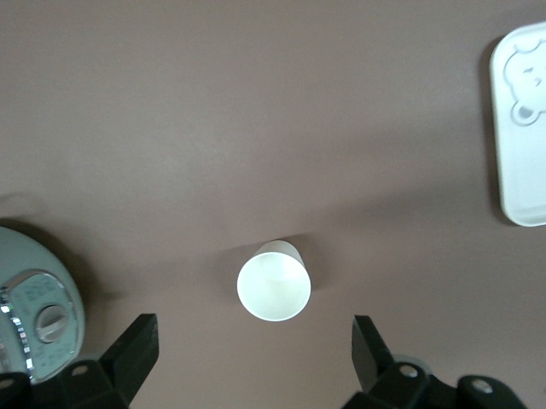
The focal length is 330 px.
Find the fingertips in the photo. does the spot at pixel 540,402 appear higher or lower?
lower
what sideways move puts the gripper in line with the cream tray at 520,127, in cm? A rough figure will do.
right by 29 cm
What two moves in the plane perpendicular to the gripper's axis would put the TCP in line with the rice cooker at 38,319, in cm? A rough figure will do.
left by 25 cm / down by 7 cm
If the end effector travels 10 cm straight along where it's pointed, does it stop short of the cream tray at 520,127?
yep
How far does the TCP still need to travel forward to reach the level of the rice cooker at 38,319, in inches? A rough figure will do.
~7 in
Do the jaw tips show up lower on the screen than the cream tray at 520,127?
yep
